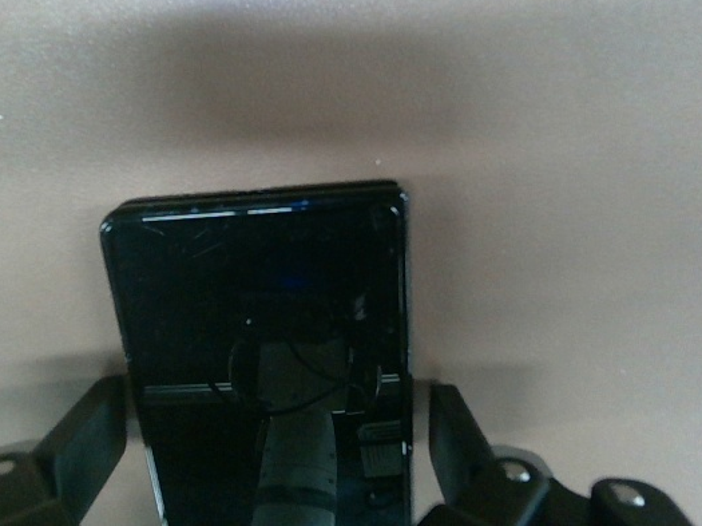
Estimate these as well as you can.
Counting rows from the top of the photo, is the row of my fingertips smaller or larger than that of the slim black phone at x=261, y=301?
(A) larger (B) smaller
A
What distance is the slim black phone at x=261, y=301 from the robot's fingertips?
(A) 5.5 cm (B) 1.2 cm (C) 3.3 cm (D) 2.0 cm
A
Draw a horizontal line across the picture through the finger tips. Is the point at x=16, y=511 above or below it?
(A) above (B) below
B
